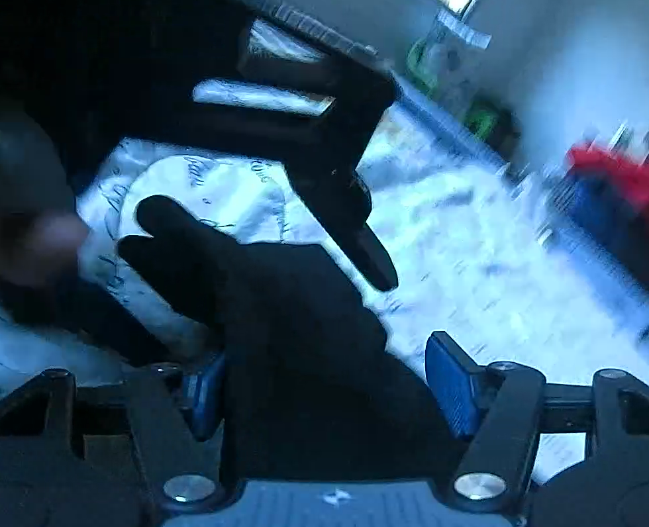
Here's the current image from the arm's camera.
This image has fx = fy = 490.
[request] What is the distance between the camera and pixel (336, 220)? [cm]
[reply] 19.3 cm
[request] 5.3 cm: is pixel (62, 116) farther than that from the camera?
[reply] Yes
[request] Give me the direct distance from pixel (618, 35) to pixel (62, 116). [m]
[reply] 3.327 m
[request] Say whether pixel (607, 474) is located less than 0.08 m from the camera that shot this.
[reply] Yes
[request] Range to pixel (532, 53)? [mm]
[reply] 2976 mm
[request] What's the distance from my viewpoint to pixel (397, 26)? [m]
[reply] 2.838 m
